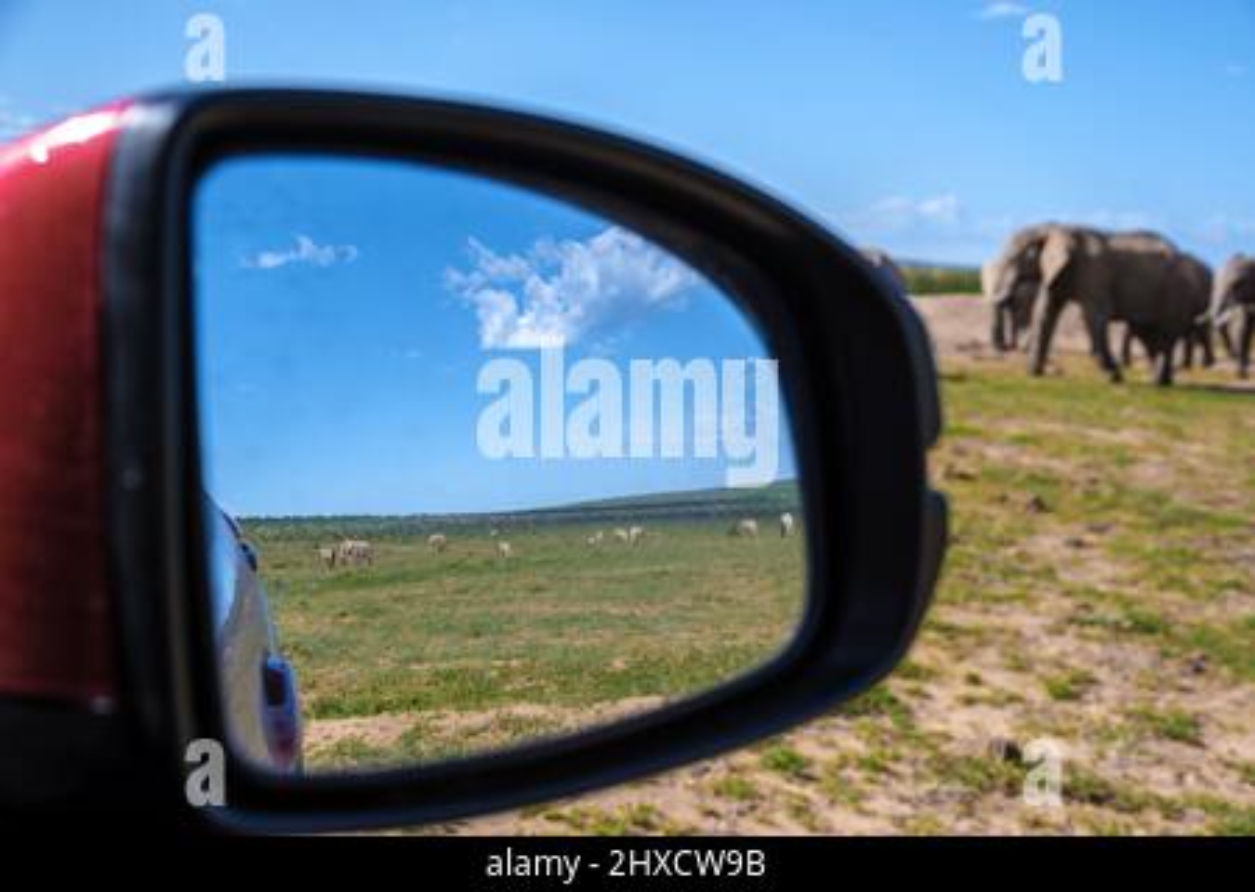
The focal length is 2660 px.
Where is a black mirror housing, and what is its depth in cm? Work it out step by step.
Position in the image: (640, 190)
Opposite edges: (112, 391), (941, 500)
Size in the image = sqrt((941 - 112)^2 + (500 - 391)^2) = 836 px
Physical size: about 23.0 cm
Depth = focal length * physical size / size in the image = 2660 * 23.0 / 836 = 73.2 cm
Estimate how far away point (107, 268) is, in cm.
70.5
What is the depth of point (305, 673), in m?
0.760
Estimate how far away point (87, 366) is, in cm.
70.4
